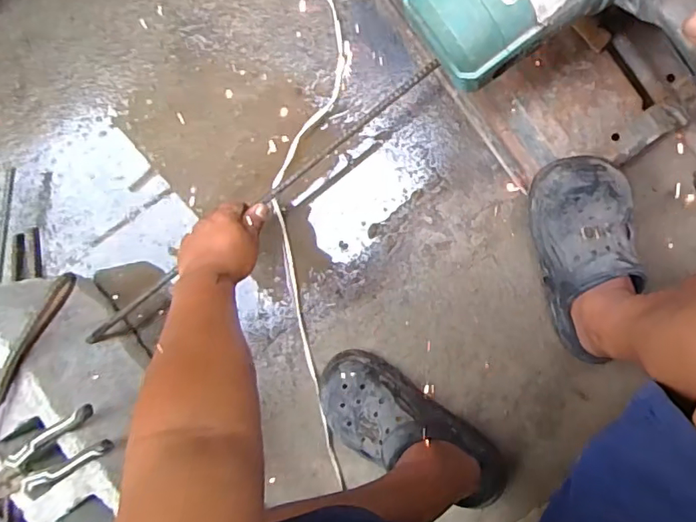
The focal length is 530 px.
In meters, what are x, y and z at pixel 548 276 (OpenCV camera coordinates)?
(0.259, 0.019, 0.647)

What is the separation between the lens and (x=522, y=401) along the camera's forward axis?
71.4 cm

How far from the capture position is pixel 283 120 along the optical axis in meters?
0.754

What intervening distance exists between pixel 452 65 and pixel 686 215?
1.404ft

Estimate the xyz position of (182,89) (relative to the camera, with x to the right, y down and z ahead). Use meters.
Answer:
(-0.227, -0.240, 0.782)

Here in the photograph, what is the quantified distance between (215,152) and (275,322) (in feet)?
0.831

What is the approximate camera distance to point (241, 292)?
0.769m

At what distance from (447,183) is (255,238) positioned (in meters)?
0.267

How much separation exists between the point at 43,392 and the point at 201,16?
0.520m

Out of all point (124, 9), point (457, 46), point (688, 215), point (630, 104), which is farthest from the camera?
point (124, 9)

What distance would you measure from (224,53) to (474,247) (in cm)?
43.7

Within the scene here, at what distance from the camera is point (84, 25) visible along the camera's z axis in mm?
796

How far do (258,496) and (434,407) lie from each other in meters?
0.393

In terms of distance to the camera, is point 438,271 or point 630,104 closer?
point 630,104

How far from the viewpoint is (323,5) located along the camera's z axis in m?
0.722

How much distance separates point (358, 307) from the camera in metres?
0.751

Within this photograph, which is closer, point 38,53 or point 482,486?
point 482,486

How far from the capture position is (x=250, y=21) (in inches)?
29.50

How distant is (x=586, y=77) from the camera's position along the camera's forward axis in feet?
1.947

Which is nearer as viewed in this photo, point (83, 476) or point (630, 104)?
point (630, 104)

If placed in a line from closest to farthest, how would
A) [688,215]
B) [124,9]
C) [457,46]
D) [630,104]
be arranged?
[457,46] → [630,104] → [688,215] → [124,9]

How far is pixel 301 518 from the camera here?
1.507 feet

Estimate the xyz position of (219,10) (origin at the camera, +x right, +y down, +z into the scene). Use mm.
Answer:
(-171, -341, 756)
